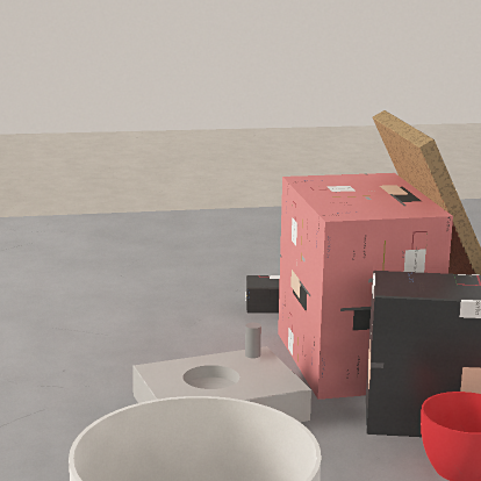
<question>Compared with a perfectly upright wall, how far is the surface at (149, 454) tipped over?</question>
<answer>6 degrees</answer>
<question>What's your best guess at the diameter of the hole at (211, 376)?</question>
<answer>3.3 centimeters</answer>
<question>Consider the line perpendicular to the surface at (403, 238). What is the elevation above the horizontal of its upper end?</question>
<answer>0 degrees</answer>
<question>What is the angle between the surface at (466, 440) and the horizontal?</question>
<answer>88 degrees</answer>
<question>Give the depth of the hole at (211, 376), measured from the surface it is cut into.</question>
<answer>0.8 centimeters</answer>
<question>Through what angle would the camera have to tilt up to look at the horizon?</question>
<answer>18 degrees</answer>
